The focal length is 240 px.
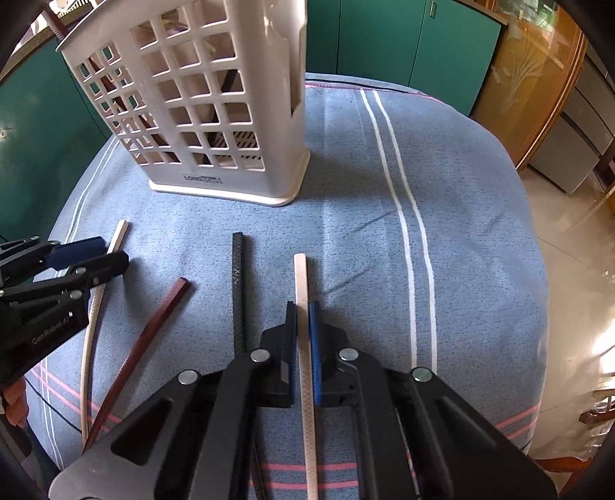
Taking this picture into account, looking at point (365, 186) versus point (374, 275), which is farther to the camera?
point (365, 186)

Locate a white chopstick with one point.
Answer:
(94, 307)

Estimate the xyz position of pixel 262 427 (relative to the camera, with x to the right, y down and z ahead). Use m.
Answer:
(-0.024, 0.104, 0.109)

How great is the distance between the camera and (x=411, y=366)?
0.399ft

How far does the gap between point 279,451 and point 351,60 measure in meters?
1.485

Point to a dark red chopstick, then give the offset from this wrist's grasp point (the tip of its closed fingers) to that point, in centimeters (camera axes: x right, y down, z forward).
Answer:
(150, 334), offset (-10.4, 2.0, -0.3)

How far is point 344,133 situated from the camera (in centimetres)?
19.8

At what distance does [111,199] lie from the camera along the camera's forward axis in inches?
7.32

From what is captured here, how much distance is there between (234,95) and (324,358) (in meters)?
0.119

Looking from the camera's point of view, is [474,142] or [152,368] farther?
[474,142]

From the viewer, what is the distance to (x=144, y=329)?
0.128 meters

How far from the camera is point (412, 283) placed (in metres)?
0.143

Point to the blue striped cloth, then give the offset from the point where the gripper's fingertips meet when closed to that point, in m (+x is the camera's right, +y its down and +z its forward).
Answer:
(442, 230), offset (0.104, -0.051, 0.028)

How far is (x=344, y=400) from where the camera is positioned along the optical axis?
6.6 cm

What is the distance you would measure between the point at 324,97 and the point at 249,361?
0.258 metres

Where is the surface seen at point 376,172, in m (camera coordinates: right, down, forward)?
(0.059, -0.063, 0.180)

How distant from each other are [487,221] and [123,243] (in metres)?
0.317

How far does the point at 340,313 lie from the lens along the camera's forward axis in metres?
0.138

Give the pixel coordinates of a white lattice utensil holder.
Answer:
(200, 115)

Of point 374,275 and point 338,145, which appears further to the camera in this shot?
point 338,145

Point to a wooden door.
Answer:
[530, 84]

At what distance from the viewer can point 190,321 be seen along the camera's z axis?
0.138 m

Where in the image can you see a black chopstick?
(238, 292)
